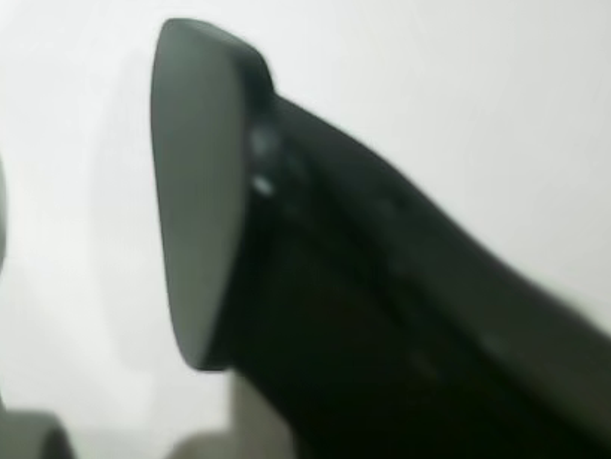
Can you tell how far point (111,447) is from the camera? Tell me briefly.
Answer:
Roughly 5.0 in.
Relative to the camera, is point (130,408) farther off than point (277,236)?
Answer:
yes
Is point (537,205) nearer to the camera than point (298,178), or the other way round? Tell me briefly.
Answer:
Going with point (298,178).
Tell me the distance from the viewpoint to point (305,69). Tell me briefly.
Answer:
Estimated at 5.0 in.
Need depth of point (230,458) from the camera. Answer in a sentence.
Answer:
Its depth is about 5.1 in.
